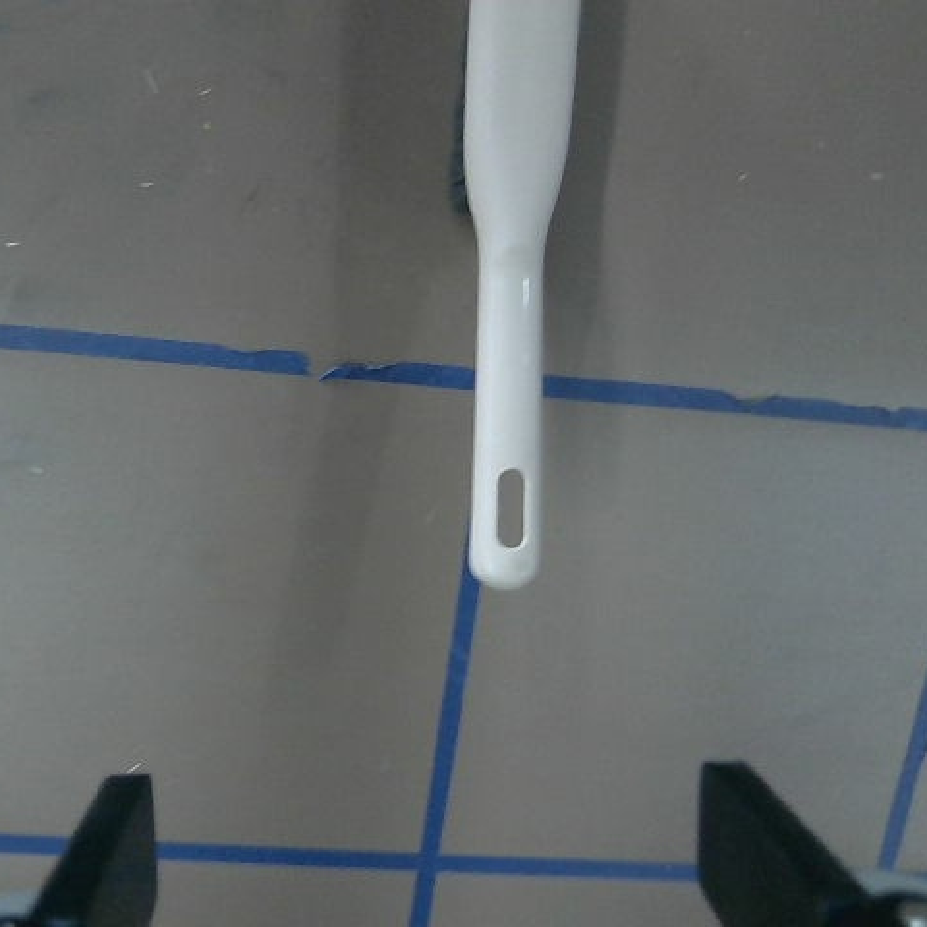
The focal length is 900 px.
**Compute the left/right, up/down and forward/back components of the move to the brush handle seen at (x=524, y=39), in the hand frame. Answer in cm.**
Right by 4.7 cm / up by 19.1 cm / forward by 17.6 cm.

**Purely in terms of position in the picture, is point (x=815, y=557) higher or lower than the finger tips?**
Higher.

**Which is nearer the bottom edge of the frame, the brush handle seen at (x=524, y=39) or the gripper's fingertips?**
The gripper's fingertips.

